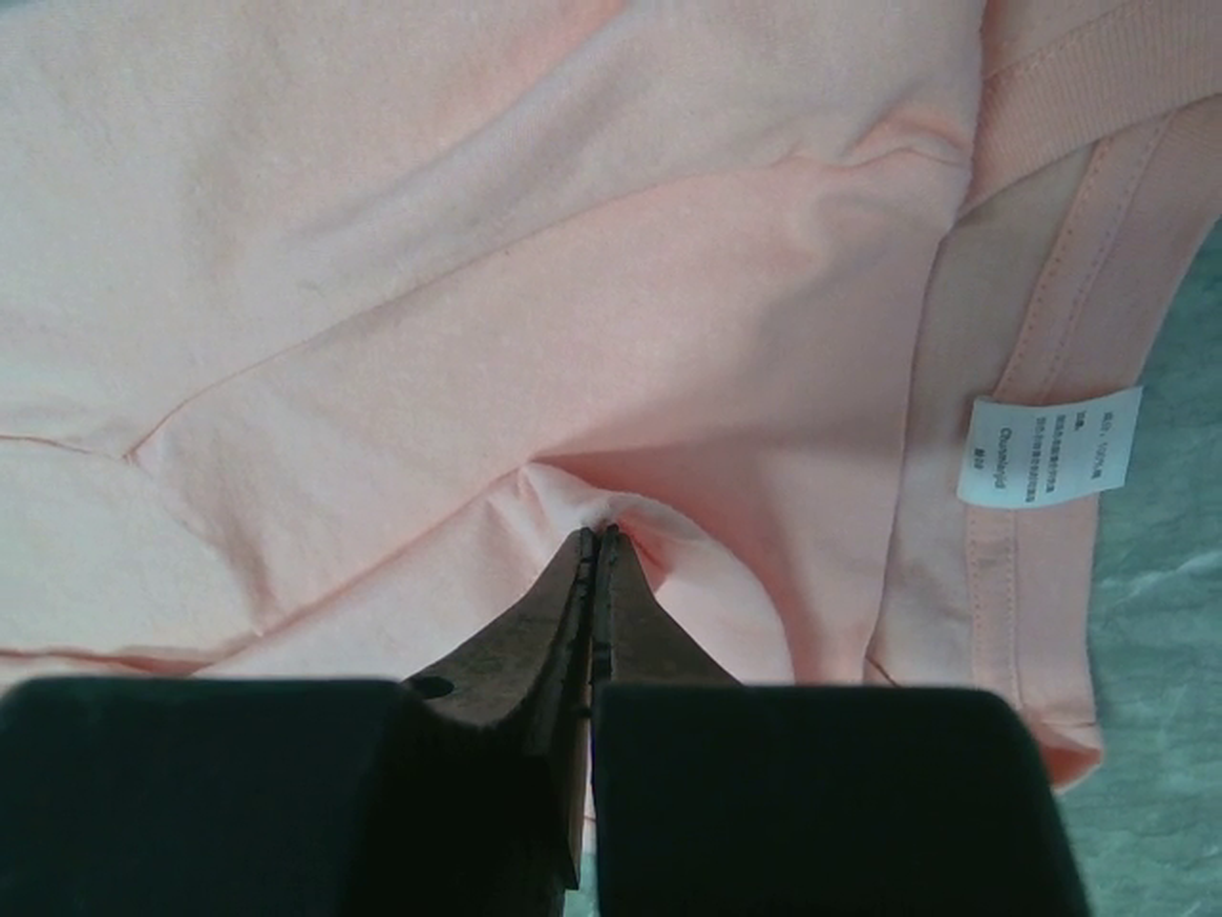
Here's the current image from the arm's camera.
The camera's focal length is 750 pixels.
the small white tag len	35 millimetres
